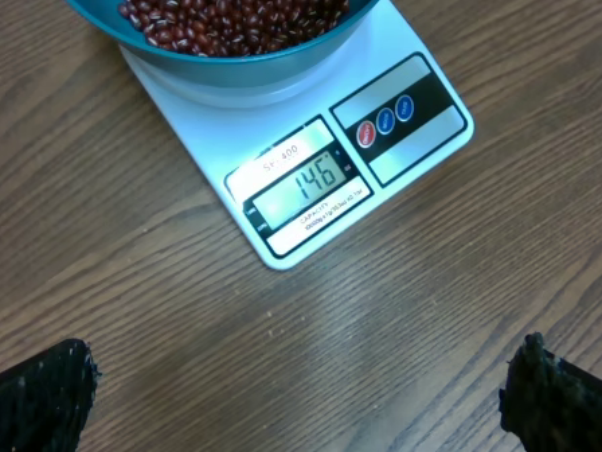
- Can you confirm the jaws are lined up with the display @ 293,195 to within 0.05 meters?
1. No
2. Yes
- 2.
- Distance the end effector must still advance to draw level with the scale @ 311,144?
1. 0.366 meters
2. 0.169 meters
- 2.
- Sideways move to line up with the scale, please. Give it in meters.
- 0.002 meters to the right
